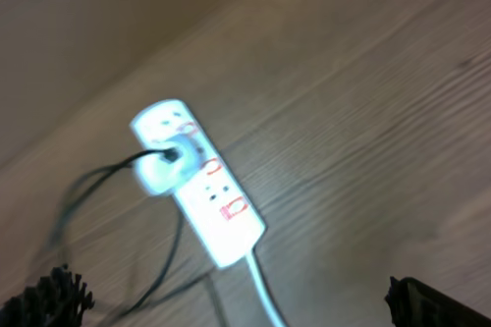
> sideways offset the socket at (x=212, y=200) vs gripper
A: 3.5 cm to the left
B: 3.5 cm to the right
A
> What's the along-axis gap between the gripper tips and the socket at (x=212, y=200)?
A: 12.1 cm
B: 6.0 cm
C: 49.6 cm
D: 24.5 cm
D
